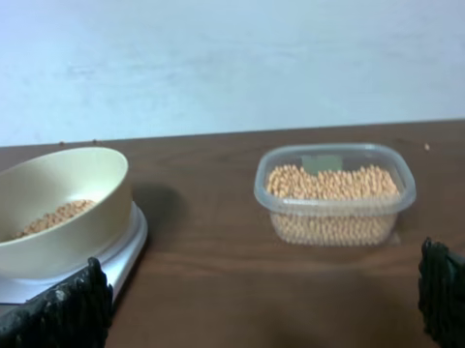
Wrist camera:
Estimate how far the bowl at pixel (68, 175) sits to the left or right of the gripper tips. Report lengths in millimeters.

Should be 230 mm left.

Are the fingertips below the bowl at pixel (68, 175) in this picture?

Yes.

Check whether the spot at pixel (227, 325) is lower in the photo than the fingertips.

Yes.

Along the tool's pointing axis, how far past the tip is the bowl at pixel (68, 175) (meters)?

Estimated 0.275 m.

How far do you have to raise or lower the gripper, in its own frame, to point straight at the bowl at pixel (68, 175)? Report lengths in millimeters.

Shift 92 mm down.

